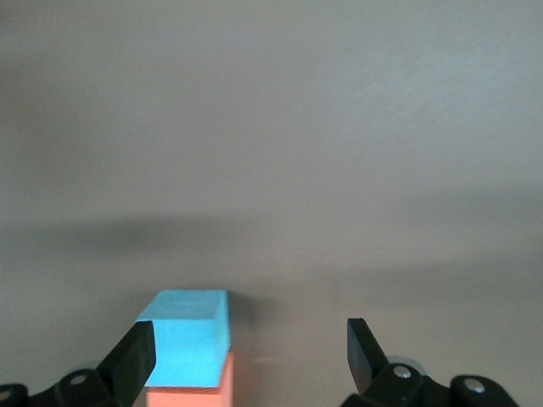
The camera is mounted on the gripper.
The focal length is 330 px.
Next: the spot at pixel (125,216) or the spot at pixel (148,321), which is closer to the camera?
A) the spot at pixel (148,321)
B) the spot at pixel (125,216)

A

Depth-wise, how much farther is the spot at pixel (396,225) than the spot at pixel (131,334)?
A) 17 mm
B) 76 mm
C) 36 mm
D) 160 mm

D

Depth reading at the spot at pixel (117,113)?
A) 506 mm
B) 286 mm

B

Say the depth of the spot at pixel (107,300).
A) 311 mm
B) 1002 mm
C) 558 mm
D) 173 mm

A

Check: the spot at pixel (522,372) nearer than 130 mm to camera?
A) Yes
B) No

B

